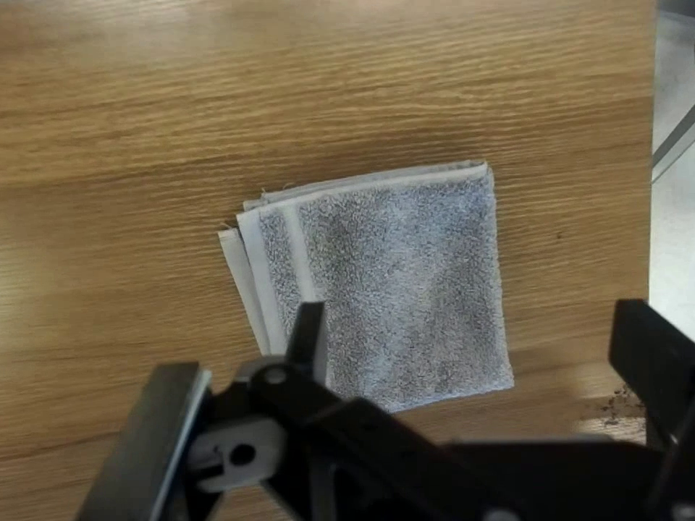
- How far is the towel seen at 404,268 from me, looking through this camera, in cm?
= 35.1
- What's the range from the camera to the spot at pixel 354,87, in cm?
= 33.6
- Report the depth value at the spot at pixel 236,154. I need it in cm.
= 34.8
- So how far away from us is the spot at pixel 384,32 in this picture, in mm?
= 327
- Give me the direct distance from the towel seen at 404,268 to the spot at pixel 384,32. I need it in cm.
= 14.9
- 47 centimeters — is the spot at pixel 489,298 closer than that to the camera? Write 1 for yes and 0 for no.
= 1
